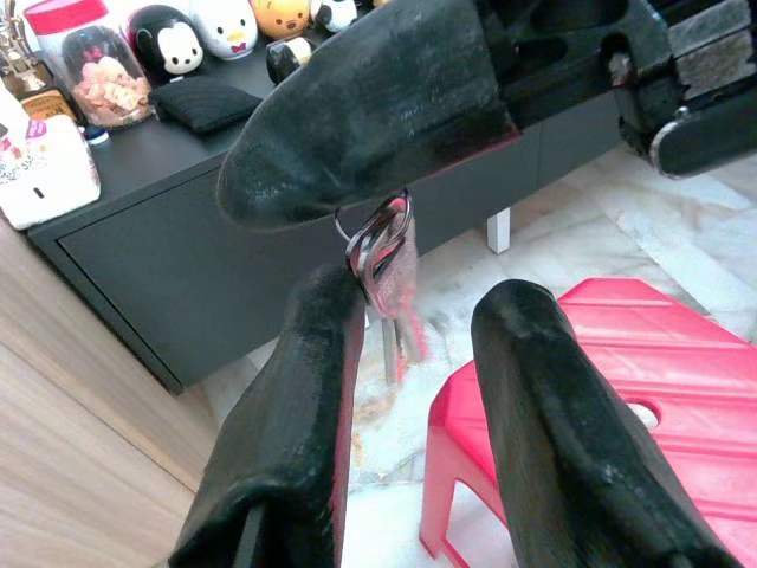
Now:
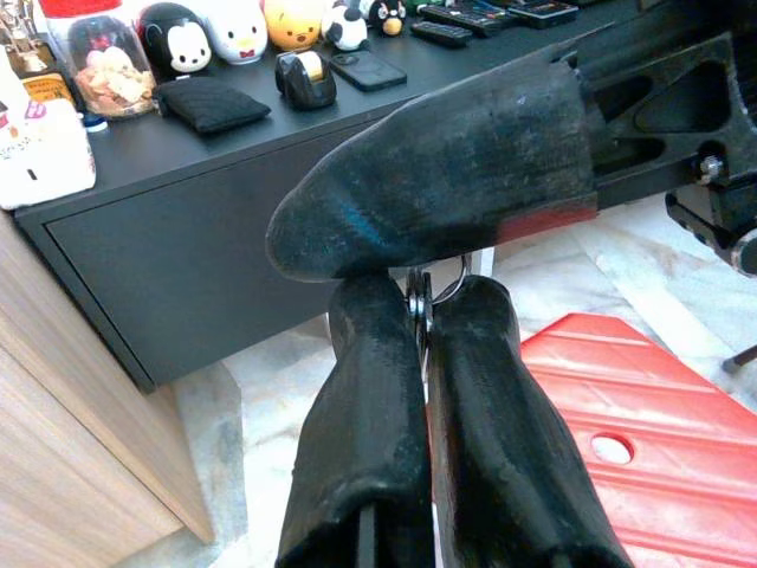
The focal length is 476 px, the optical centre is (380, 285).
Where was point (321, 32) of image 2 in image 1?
[310, 16]
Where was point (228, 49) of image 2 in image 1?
[220, 45]
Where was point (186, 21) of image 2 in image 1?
[174, 22]
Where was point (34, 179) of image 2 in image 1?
[41, 197]
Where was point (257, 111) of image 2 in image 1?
[251, 105]
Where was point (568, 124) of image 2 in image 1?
moved
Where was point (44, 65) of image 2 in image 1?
[42, 83]
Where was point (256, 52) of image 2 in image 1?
[247, 45]
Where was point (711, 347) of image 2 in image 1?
[745, 299]
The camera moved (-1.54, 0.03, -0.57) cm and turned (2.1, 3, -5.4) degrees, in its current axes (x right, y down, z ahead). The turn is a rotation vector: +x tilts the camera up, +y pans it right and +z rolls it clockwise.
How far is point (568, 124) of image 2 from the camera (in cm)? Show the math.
Same point in image 1: it moved, so can't triangulate
Depth: about 7.2 cm
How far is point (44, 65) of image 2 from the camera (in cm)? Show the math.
Same point in image 1: (42, 83)
Lens distortion: small
Corrected for the turn = (42, 83) rotated by (-2.1, -3, 5.4) degrees = (30, 63)
Parallax in x = 30 - 44 = -14 px
Pixels from centre = 30 - 380 = -350 px
Depth = (focal length * move right - pixels from centre * move ahead) / parallax = (476 * (-1.54) - (-350) * (-0.57)) / (-14) = (-733.04 - 199.5) / (-14) = -932.54 / (-14) = 66.6 cm
